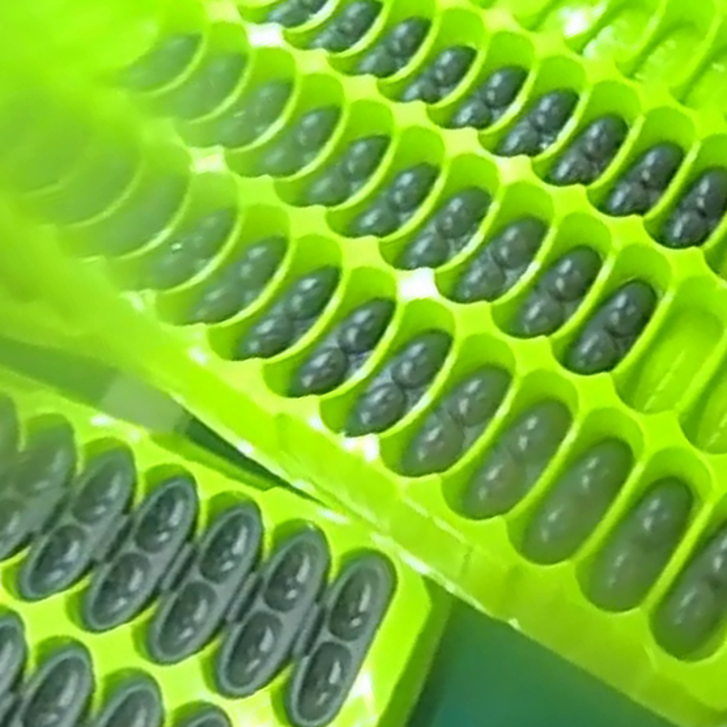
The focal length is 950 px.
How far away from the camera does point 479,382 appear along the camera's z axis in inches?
16.33

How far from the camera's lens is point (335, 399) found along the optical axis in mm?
409

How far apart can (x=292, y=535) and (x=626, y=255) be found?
188 millimetres

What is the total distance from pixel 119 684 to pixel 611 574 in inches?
7.69

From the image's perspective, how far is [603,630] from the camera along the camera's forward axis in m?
0.341

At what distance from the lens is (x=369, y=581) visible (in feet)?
1.314

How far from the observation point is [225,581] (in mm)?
413

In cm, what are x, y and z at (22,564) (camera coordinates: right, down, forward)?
(-13.4, 8.1, 42.9)

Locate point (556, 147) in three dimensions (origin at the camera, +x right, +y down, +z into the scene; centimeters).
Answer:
(9.6, -10.7, 45.8)

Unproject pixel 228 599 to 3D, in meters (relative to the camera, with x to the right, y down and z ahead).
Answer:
(-0.051, 0.096, 0.411)

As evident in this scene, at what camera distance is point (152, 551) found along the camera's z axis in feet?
1.386

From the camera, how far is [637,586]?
36.3 cm

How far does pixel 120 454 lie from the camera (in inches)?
17.38

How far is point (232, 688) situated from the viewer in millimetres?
391

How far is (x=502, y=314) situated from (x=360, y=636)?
14.6 cm

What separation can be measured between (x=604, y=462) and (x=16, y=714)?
0.248 m

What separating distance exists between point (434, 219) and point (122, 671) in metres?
0.232
